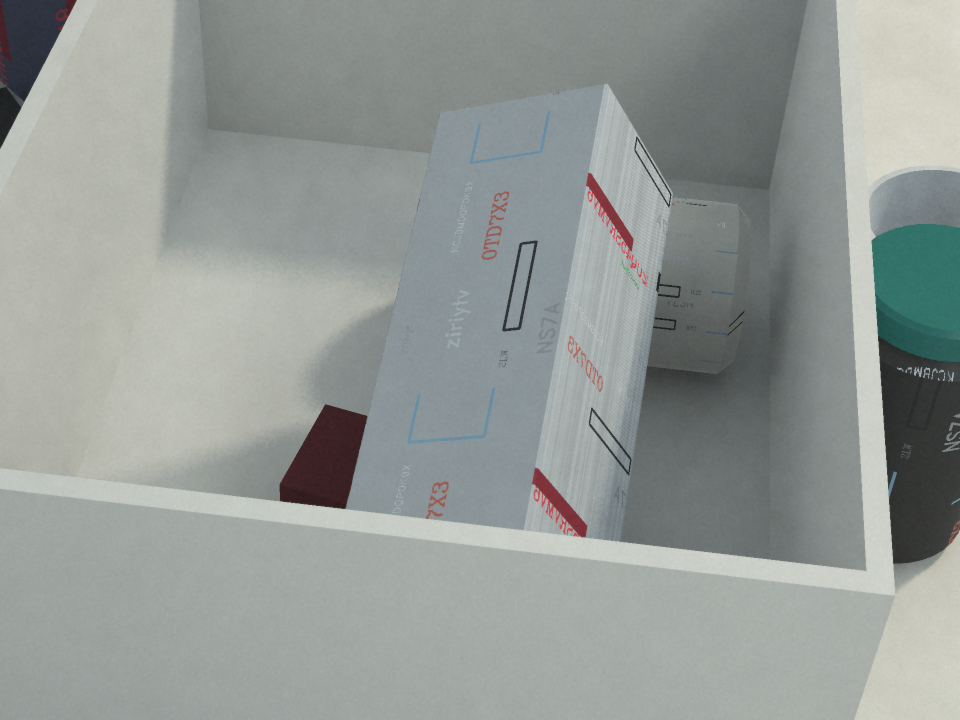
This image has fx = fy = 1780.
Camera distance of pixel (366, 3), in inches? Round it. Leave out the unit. 33
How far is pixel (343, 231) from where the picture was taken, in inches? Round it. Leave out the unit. 33
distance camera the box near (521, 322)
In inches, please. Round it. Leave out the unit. 24
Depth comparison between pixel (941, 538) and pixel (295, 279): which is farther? pixel (295, 279)
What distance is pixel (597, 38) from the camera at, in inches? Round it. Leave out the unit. 33
